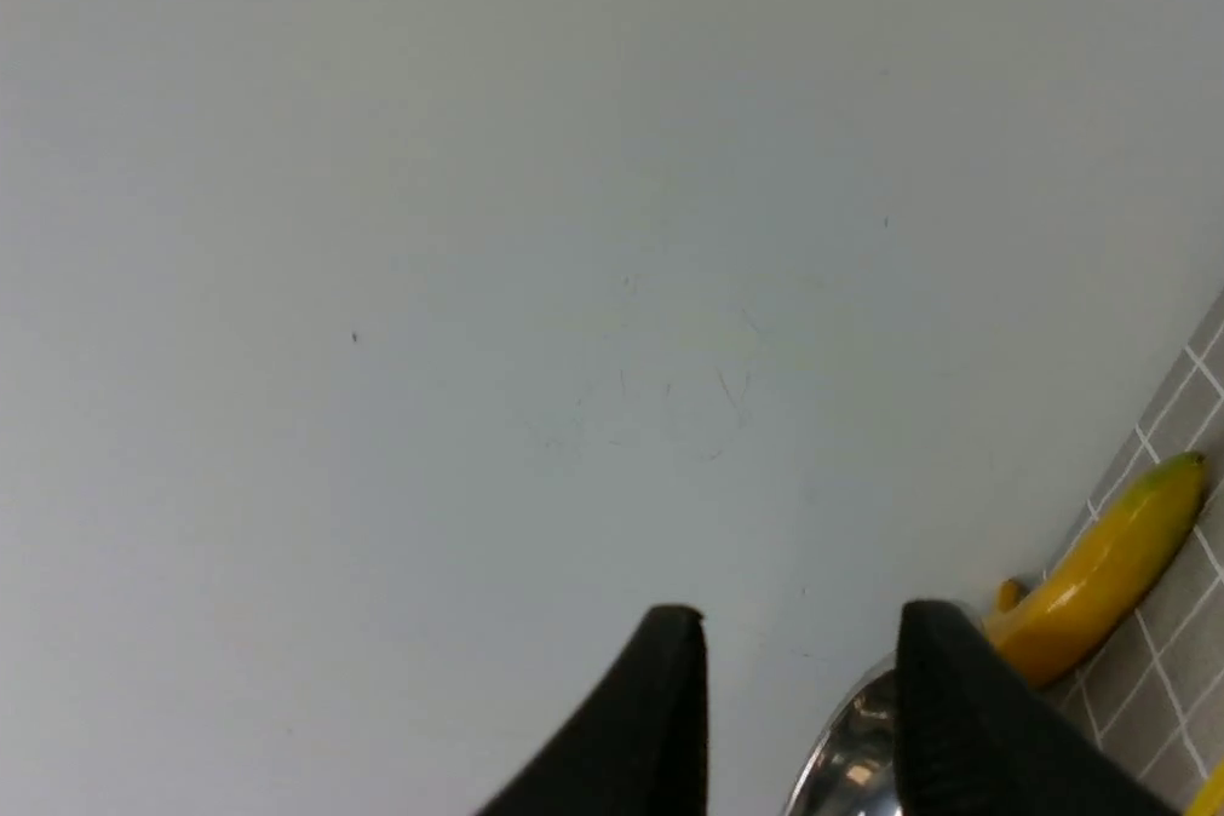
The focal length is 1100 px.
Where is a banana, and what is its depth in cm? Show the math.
Pixel: (1093, 586)
Endpoints: (1084, 534), (1138, 602)
Size in pixels = √((1138 - 1084)² + (602 - 534)²) = 87 px
True size ≈ 3.8 cm
Distance = focal length · true size / size in pixels = 1100 · 3.8 / 87 = 48.0 cm
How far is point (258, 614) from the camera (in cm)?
65.3
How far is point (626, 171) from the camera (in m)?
0.549
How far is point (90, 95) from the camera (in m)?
0.537
